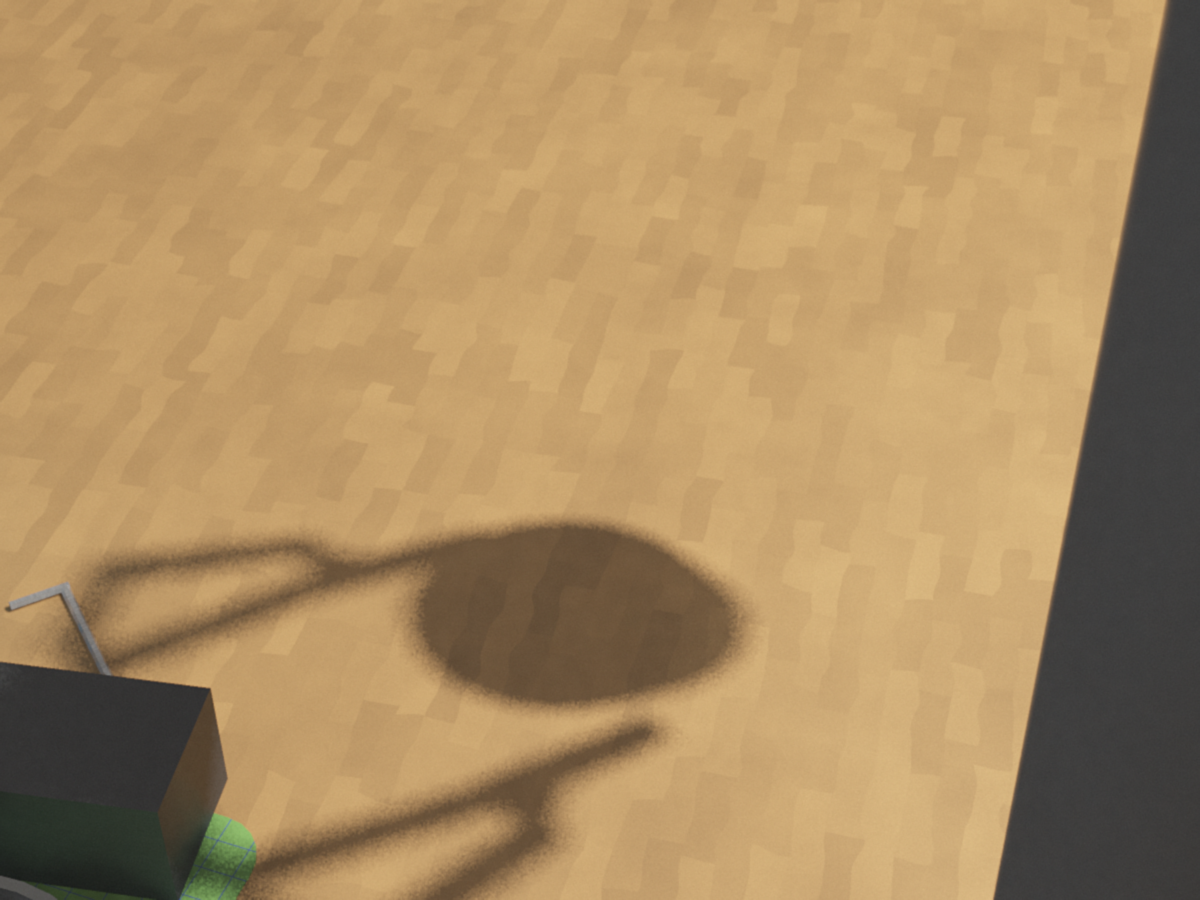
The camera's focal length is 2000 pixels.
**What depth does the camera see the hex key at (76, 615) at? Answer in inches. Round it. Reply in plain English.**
I'd estimate 27 inches.

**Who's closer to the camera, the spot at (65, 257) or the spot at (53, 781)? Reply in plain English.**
The closer one is the spot at (53, 781).

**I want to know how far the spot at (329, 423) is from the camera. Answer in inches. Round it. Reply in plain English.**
30 inches, roughly.

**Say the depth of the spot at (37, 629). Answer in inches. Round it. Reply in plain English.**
Roughly 27 inches.

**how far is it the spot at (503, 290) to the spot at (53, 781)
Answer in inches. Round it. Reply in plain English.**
It's about 13 inches.

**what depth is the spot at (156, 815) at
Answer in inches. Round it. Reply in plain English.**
The depth is 22 inches.

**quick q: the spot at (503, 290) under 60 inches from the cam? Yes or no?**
Yes.

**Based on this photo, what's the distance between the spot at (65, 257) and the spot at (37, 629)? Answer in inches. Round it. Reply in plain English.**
Looks like 9 inches.

